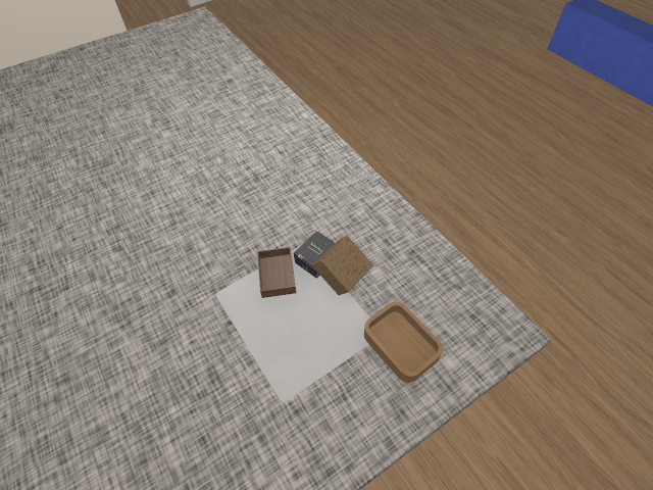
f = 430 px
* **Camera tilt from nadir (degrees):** 36 degrees
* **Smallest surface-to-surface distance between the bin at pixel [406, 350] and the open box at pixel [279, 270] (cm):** 15 cm
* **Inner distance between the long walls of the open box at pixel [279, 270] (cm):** 6 cm
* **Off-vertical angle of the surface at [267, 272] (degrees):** 90 degrees
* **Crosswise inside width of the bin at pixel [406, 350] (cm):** 8 cm
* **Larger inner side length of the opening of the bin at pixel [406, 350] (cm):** 11 cm
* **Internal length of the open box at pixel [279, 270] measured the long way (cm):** 9 cm
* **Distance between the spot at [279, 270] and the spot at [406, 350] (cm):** 30 cm
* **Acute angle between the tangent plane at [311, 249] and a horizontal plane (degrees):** 0 degrees
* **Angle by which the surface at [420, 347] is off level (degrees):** 0 degrees
